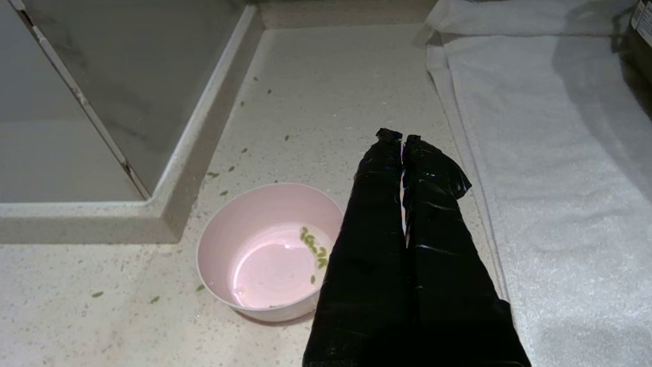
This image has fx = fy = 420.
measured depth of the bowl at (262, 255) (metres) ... 0.369
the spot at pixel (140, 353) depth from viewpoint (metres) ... 0.328
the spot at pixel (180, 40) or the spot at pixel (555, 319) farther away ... spot at pixel (180, 40)
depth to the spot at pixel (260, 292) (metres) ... 0.347
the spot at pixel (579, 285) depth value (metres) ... 0.316
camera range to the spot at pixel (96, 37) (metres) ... 0.316
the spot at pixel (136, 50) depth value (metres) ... 0.362
